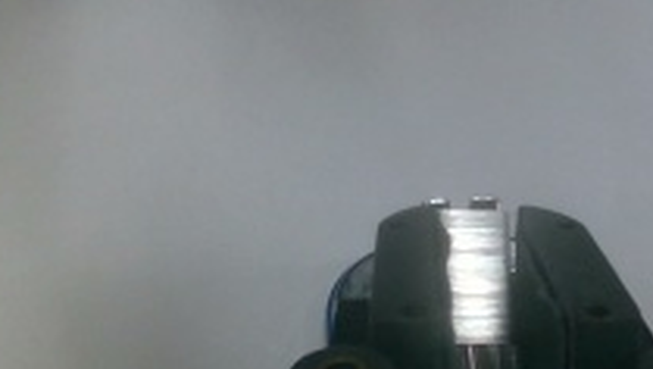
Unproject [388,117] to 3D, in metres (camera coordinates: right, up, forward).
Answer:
(0.018, 0.018, 0.189)

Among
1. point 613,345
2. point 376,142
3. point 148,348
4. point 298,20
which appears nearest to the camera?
point 613,345

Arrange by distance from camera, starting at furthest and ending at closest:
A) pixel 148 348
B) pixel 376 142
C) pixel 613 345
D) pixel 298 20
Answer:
pixel 298 20 > pixel 376 142 > pixel 148 348 > pixel 613 345

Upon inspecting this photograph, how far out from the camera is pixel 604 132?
178 mm

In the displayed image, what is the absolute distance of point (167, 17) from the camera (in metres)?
0.220

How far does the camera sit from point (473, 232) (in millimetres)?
96

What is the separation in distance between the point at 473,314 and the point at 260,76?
0.420 feet

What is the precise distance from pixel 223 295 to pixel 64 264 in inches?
1.64

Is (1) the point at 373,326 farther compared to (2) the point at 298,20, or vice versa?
(2) the point at 298,20

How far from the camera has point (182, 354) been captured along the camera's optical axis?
0.159 m

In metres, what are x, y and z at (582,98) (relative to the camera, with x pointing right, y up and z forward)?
(0.072, 0.024, 0.185)

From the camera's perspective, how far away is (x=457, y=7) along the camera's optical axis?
0.209 metres

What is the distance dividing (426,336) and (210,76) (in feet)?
0.475

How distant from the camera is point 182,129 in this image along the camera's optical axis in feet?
0.640

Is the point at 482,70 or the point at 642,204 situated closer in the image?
the point at 642,204

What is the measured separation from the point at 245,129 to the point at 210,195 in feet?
0.073

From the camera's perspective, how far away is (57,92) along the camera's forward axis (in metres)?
0.208

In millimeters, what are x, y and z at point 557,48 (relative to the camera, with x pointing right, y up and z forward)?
(68, 40, 196)

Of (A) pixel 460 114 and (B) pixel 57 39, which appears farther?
(B) pixel 57 39

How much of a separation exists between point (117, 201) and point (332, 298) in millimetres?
65

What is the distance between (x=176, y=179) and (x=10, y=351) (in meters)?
0.056

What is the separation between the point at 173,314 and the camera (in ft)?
0.540

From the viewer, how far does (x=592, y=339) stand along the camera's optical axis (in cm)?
6.9
